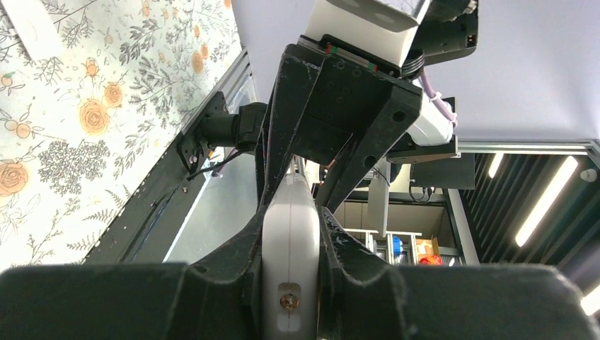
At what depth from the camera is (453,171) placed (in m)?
1.02

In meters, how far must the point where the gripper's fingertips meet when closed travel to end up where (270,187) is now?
0.04

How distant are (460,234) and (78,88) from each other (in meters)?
4.82

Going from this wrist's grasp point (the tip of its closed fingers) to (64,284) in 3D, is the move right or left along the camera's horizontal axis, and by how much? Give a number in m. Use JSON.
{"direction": "left", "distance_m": 0.024}

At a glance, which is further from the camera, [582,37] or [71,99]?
[582,37]

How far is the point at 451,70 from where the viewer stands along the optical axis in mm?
750

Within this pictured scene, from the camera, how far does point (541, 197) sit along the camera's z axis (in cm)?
304.7

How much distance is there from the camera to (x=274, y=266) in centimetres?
8.4

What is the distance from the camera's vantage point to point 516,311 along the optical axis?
1.29 inches

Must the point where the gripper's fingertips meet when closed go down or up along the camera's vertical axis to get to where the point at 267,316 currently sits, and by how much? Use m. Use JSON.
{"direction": "down", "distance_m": 0.022}

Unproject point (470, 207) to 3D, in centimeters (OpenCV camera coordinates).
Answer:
(246.2, 49.5, 441.1)

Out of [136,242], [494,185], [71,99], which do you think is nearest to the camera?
[71,99]

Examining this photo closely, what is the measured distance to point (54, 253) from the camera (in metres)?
0.30

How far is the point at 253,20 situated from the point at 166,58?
13.92 inches

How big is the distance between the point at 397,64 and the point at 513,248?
421.6cm

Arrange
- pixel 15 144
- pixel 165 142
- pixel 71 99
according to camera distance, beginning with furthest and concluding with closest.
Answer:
pixel 165 142
pixel 71 99
pixel 15 144

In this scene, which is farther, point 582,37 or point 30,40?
point 582,37

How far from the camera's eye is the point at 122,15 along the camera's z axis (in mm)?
375

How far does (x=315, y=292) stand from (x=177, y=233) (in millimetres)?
468

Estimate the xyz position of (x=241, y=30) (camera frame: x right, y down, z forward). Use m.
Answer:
(-0.149, -0.357, 0.756)

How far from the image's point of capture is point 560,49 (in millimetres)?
683

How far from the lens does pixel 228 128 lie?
552mm

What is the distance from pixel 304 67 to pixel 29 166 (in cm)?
27.7

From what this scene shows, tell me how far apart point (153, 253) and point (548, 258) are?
3716mm

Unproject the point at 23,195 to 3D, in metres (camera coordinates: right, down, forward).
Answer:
(-0.248, 0.020, 0.268)

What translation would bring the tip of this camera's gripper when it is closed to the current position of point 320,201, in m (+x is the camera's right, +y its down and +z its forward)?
(0.015, 0.000, 0.057)

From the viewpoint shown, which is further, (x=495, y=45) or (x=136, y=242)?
(x=495, y=45)
